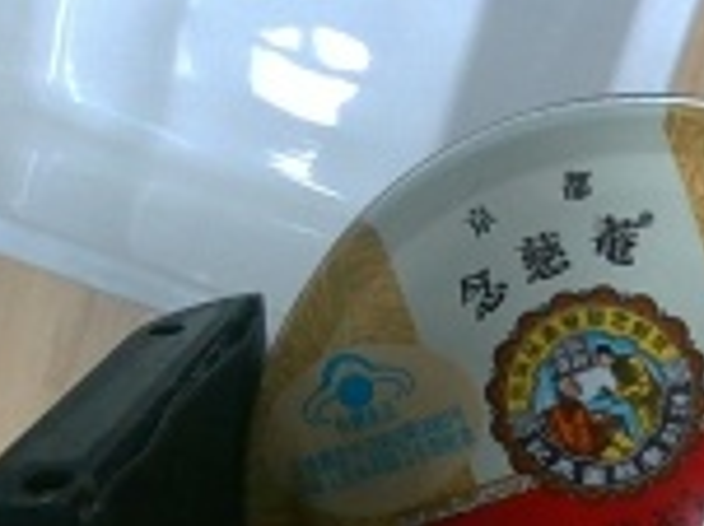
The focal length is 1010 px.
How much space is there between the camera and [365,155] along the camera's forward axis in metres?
0.272

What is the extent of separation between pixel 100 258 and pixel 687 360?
9.9 centimetres

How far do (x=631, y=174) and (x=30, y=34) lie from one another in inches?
9.62

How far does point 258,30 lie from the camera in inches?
10.93

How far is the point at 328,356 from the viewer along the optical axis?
85 mm

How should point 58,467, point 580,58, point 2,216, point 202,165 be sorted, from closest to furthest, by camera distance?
point 58,467 → point 2,216 → point 580,58 → point 202,165

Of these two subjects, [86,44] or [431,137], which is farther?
[86,44]

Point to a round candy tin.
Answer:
(650, 481)

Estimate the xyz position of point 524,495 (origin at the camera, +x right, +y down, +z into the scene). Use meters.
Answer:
(0.014, 0.019, 0.081)

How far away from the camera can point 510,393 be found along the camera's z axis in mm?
81

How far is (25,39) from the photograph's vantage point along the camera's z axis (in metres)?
0.293

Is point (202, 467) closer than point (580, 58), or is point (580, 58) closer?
point (202, 467)

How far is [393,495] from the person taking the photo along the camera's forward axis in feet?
0.277

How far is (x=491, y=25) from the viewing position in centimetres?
26.0

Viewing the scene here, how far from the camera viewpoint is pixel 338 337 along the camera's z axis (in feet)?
0.279

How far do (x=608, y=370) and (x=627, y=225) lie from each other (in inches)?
0.46

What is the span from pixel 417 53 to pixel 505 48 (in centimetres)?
2.3

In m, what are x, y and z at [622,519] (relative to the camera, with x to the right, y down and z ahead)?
(0.022, 0.021, 0.080)
